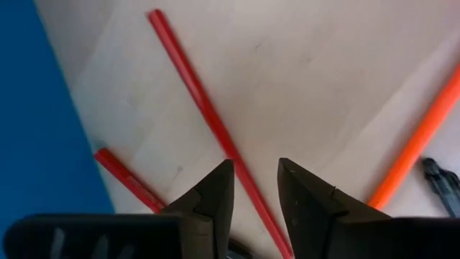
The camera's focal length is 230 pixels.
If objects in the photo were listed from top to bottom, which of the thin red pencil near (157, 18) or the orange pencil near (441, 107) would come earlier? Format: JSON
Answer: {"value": "the thin red pencil"}
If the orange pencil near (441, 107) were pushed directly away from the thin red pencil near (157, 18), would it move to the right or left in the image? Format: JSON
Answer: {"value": "right"}
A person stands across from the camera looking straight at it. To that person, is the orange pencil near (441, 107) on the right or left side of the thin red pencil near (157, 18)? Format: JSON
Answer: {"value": "left"}
